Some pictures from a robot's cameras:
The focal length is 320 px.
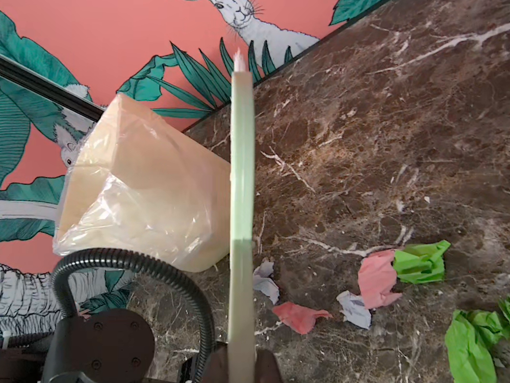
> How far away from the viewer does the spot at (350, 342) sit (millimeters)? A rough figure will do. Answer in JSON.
{"estimate_mm": 394}
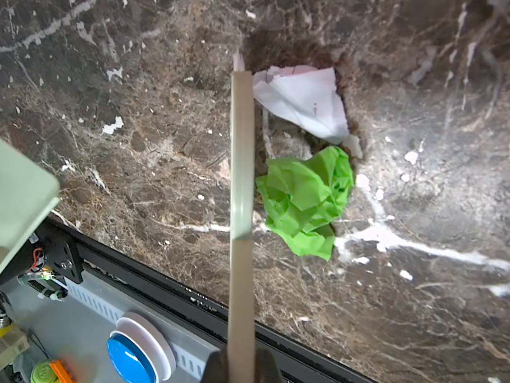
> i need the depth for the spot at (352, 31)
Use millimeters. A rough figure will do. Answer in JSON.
{"estimate_mm": 150}
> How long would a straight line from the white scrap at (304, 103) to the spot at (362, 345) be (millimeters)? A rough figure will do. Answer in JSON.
{"estimate_mm": 159}
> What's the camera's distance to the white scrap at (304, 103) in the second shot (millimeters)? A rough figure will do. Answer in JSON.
{"estimate_mm": 168}
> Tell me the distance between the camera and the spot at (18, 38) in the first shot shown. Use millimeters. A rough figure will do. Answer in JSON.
{"estimate_mm": 720}
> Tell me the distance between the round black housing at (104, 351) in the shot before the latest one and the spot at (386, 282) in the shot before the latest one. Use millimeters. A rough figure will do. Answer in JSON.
{"estimate_mm": 288}
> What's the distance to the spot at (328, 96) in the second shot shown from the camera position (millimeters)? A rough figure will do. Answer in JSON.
{"estimate_mm": 163}
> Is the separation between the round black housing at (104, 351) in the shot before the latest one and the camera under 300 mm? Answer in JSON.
{"estimate": true}
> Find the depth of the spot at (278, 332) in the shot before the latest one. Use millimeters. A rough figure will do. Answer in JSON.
{"estimate_mm": 471}
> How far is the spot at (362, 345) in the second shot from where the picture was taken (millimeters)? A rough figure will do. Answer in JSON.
{"estimate_mm": 228}
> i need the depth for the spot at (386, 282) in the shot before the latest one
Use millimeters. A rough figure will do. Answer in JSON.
{"estimate_mm": 368}
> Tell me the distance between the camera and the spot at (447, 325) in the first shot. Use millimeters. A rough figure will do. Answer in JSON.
{"estimate_mm": 331}
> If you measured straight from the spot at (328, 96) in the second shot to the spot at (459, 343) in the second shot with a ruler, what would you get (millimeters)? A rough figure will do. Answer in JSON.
{"estimate_mm": 149}
